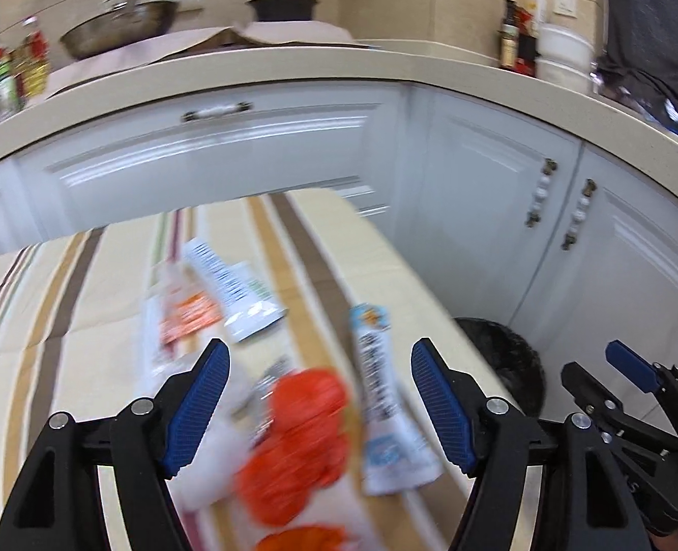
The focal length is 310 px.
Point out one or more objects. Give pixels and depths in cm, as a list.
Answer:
- crumpled orange bag (300,440): 14.0 cm
- tablecloth (66,301): 25.4 cm
- white sachet (384,404): 17.8 cm

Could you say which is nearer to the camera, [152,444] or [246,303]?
[152,444]

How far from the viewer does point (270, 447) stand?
0.450 feet

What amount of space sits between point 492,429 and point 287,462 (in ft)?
0.332

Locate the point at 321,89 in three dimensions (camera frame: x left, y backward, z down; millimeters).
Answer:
(29, -511, -346)

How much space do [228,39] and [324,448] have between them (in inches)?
24.74

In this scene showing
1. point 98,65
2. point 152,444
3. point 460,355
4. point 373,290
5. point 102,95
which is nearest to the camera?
point 152,444

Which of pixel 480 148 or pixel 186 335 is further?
pixel 480 148

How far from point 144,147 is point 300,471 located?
53.0 centimetres

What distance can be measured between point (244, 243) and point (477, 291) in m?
0.495

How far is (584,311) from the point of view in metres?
0.396

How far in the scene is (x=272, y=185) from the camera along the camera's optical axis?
0.593 metres

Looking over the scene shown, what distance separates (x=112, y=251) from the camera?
12.97 inches

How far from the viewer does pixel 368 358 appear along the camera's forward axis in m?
0.201

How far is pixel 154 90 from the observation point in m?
0.364

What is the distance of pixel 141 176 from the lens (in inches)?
17.70

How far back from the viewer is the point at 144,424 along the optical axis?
2.49 inches

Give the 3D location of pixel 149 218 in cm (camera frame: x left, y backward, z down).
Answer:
(27.7, -39.4, -8.3)
